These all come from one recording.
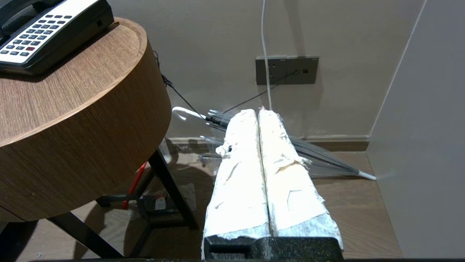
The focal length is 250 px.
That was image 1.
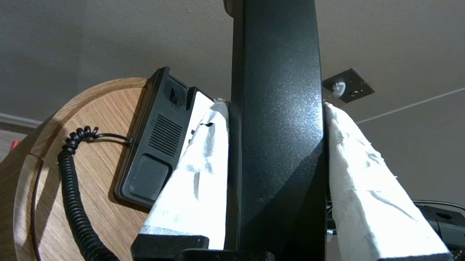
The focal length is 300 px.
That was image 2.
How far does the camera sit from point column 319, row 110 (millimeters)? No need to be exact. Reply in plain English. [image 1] 812 millimeters.
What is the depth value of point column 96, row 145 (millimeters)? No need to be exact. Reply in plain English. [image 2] Estimated at 399 millimeters.
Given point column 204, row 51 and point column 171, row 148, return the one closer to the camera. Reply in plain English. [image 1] It looks like point column 204, row 51 is nearer.
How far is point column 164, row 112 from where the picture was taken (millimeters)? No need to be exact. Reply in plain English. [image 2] 443 millimeters or so.
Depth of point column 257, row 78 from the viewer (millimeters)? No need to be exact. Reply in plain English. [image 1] Approximately 737 millimeters.
